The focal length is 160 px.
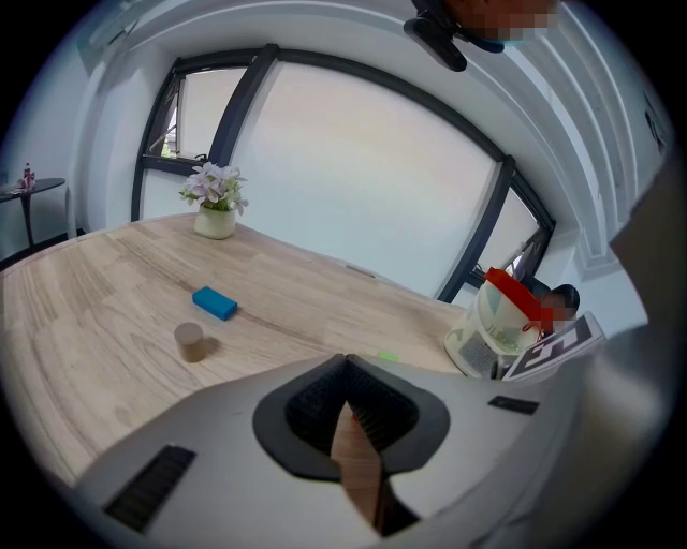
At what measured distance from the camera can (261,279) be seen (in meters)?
0.302

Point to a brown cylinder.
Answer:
(190, 341)

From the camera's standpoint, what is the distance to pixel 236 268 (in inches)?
11.68

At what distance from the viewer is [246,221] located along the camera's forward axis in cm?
86.0

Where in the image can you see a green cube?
[388, 356]

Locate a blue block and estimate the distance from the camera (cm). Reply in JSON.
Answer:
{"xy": [215, 302], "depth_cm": 18.2}

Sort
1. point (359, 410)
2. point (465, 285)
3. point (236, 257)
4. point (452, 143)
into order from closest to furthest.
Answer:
point (359, 410) < point (236, 257) < point (452, 143) < point (465, 285)

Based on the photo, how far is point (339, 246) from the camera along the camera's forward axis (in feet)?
3.047

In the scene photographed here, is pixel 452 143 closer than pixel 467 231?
Yes

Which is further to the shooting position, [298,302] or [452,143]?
[452,143]

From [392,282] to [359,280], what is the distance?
193mm

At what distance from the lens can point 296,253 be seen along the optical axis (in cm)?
50.5

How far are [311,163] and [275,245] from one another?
0.557 meters

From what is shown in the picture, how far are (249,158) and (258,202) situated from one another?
0.265 metres

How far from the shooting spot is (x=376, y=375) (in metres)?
0.076

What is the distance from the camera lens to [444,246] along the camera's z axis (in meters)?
0.940

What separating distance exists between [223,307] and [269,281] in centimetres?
12.8

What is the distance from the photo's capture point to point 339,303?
337 mm

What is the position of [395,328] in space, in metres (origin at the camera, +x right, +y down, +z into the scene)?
(0.118, 0.126, 0.330)

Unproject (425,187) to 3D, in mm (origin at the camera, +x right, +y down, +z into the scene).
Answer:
(485, -484, 811)
